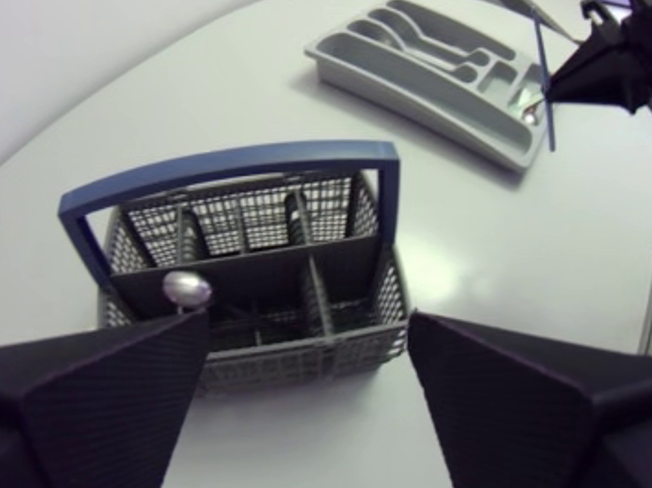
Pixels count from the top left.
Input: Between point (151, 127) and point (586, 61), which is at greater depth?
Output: Point (151, 127).
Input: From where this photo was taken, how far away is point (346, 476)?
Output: Roughly 31.9 cm.
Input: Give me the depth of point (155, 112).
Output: Roughly 56.9 cm.
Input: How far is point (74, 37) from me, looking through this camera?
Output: Roughly 52.4 cm.
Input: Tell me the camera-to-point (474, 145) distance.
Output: Roughly 51.7 cm.
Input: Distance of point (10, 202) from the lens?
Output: Roughly 46.9 cm.
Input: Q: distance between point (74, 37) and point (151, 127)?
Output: Roughly 22.6 cm.
